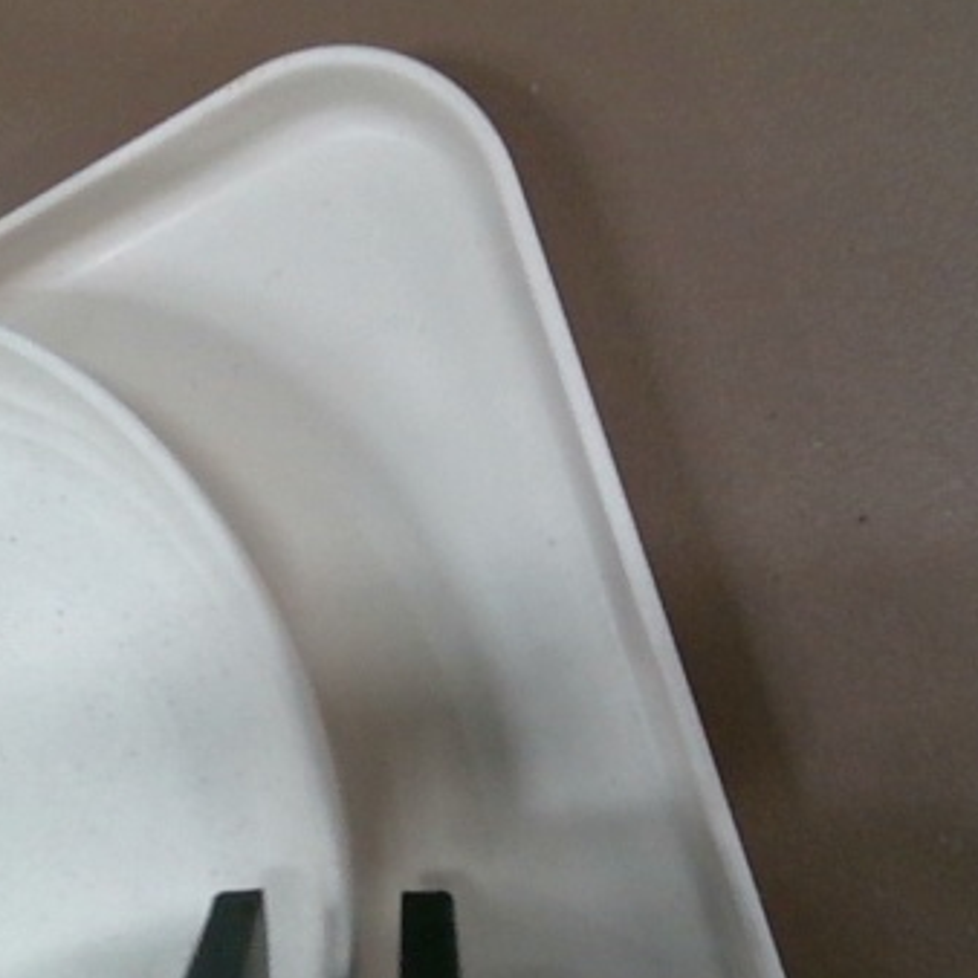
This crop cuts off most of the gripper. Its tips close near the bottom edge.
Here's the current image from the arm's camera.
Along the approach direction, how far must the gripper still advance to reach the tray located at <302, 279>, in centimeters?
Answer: Roughly 3.2cm
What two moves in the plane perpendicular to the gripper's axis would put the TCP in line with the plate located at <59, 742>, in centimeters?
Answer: Left 5.1cm and up 2.0cm
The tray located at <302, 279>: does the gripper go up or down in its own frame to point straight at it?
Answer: Up
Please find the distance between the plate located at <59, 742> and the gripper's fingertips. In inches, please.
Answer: Roughly 2.7in
